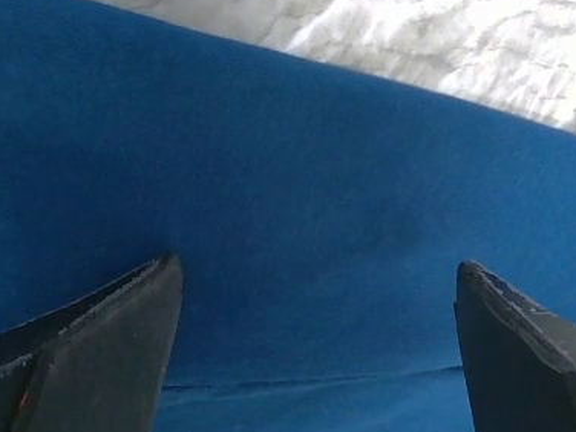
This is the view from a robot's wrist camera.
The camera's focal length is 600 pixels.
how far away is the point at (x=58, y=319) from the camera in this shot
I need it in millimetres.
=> 106 mm
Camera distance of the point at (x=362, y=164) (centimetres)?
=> 16.3 cm
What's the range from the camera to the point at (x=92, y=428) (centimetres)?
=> 10.5 cm
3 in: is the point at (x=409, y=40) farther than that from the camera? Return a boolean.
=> True
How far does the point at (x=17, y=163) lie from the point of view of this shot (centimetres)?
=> 13.0 cm
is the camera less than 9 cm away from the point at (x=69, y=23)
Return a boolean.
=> False
